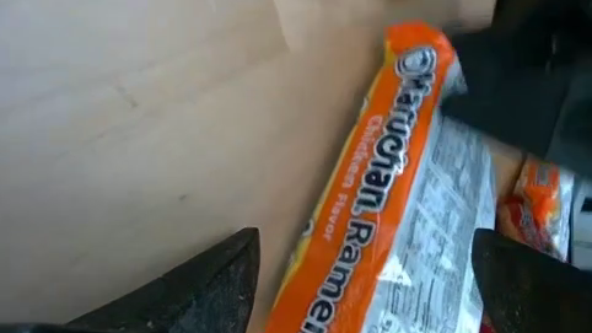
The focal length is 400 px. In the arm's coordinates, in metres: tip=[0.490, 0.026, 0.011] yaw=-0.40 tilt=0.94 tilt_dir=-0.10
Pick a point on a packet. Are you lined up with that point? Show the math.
Packet: at (386, 219)
Where the gripper would land if lowered vertically: (344, 239)
Gap right in the image ~ 0.012 m
Gap up in the image ~ 0.005 m
Image right, in the arm's axes = (cos(yaw), sin(yaw)) = (cos(-0.40), sin(-0.40)) = (0.921, -0.389)
Image up, in the arm's axes = (-sin(yaw), cos(yaw)) = (0.389, 0.921)
Move = gap right * image right + gap up * image up = 0.012 * (0.921, -0.389) + 0.005 * (0.389, 0.921) = (0.013, 0.000) m
New position = tip + move = (0.490, 0.026) + (0.013, 0.000) = (0.503, 0.026) m
Distance to move = sqrt(0.013**2 + 0.000**2) = 0.013 m
Lined up (within 0.02 m)? 0.013 < 0.02, so yes
